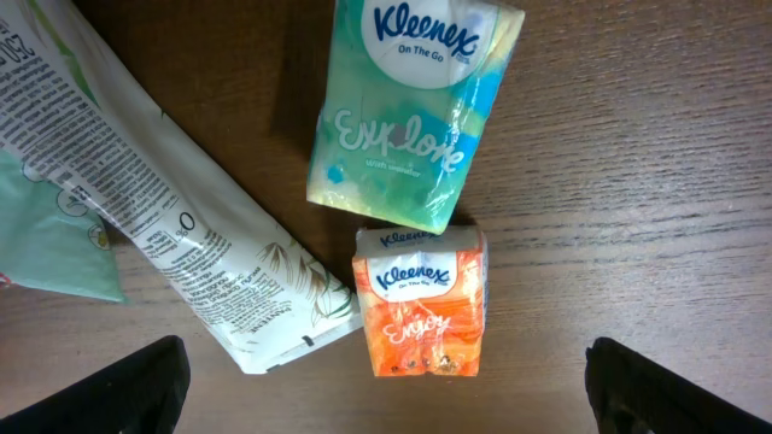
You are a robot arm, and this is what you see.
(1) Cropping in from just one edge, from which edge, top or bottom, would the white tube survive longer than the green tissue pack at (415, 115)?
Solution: top
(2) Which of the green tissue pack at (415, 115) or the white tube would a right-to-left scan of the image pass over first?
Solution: the green tissue pack
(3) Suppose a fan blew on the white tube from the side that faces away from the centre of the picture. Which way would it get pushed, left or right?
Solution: right
